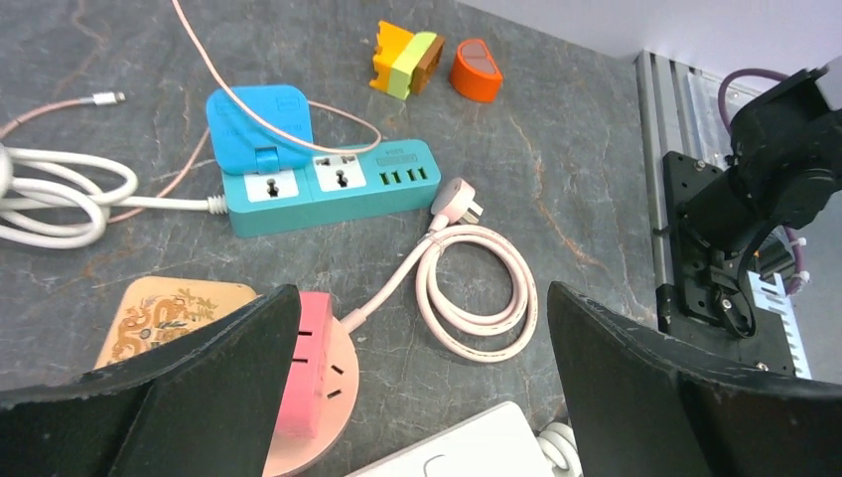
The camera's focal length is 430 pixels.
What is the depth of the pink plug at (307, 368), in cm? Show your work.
True size ≈ 6.4 cm
Endpoints: (295, 435), (321, 293)
Size in the image = √((321 − 295)² + (435 − 293)²) = 144 px
Depth = focal length × true size / size in the image = 430 × 6.4 / 144 = 19.1 cm
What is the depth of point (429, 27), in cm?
50.3
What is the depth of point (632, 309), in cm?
35.0
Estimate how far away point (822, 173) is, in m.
0.290
